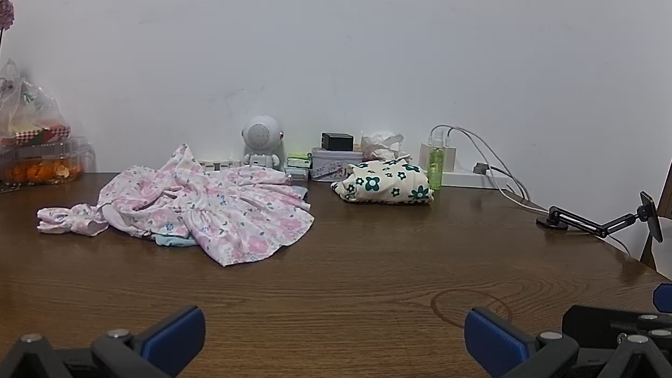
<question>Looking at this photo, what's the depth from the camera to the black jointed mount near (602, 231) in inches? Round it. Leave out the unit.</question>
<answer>23</answer>
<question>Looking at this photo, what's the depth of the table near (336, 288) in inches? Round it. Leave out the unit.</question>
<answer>15</answer>
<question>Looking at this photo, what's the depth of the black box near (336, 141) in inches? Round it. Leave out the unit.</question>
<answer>33</answer>
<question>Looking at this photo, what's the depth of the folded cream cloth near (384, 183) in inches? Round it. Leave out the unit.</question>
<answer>26</answer>
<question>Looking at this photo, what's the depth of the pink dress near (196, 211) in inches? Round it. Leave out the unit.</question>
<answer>19</answer>
